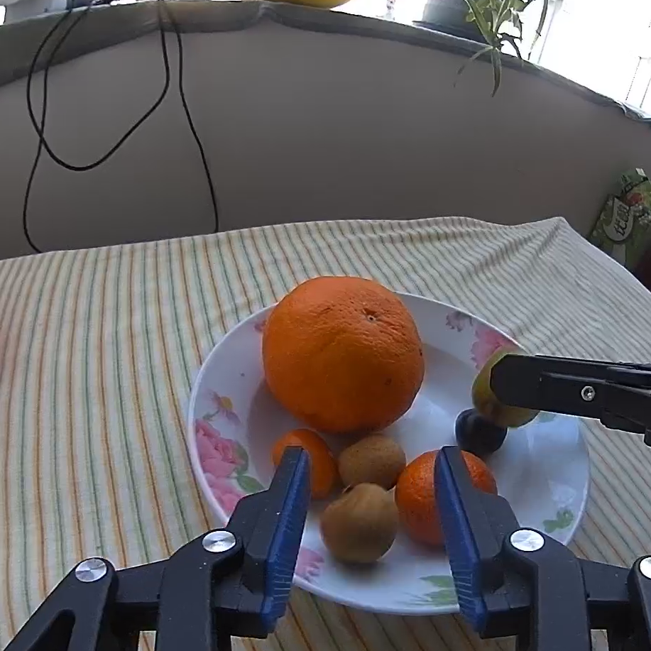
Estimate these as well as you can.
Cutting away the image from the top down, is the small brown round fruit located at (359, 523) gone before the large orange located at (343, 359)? No.
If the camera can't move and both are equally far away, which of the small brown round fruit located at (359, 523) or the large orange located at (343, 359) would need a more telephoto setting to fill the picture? The small brown round fruit.
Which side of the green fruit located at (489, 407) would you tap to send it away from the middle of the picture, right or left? Left.
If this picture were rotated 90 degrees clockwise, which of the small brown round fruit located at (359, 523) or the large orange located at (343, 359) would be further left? The small brown round fruit.
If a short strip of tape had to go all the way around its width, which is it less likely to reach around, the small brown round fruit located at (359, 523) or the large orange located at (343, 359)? The large orange.
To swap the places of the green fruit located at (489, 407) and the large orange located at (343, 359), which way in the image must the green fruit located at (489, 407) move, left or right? Left.
